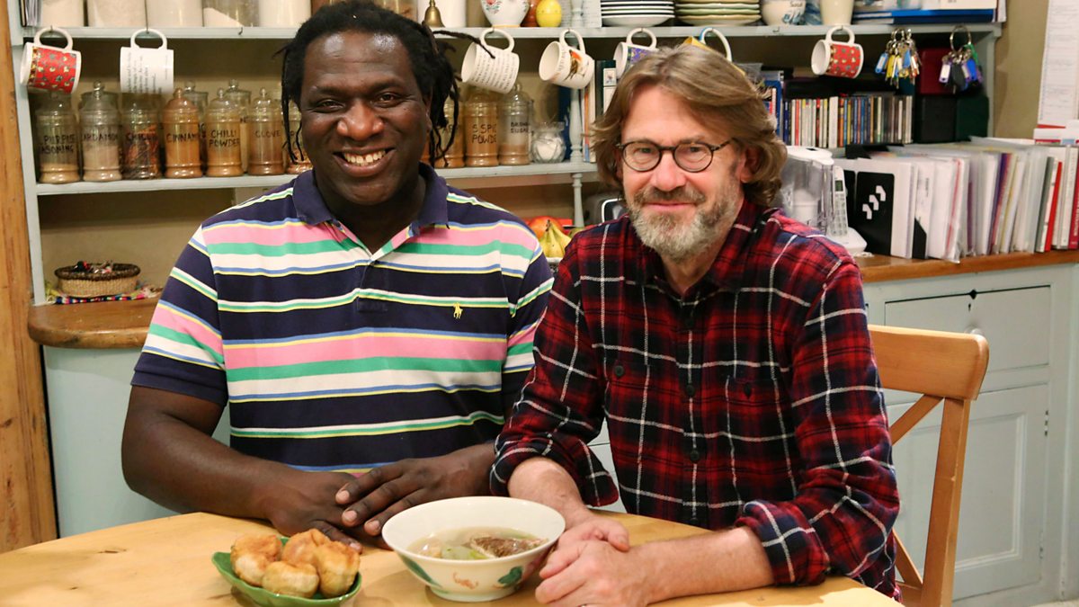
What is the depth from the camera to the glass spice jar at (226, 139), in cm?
271.3
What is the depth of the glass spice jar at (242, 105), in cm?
278.1
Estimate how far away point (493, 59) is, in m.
2.770
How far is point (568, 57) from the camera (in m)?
2.889
